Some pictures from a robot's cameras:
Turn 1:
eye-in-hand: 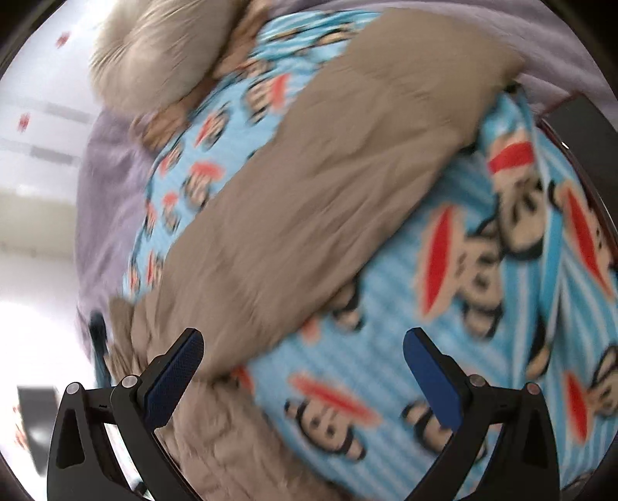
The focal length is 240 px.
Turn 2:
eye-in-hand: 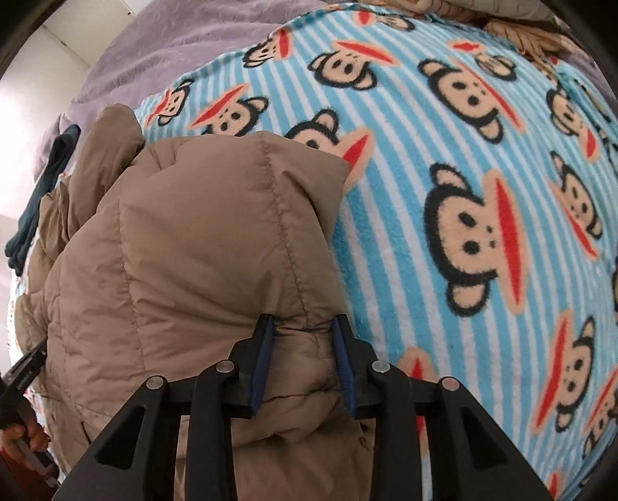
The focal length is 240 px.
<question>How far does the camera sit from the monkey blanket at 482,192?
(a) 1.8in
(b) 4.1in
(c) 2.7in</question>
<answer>(b) 4.1in</answer>
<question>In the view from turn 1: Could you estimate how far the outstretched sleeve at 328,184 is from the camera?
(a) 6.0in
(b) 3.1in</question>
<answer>(a) 6.0in</answer>
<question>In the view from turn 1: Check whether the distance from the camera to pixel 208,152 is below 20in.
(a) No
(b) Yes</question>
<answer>(b) Yes</answer>
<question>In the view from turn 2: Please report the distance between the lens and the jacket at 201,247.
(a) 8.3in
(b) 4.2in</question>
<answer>(b) 4.2in</answer>
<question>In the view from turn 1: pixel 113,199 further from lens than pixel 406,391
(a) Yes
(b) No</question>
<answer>(a) Yes</answer>
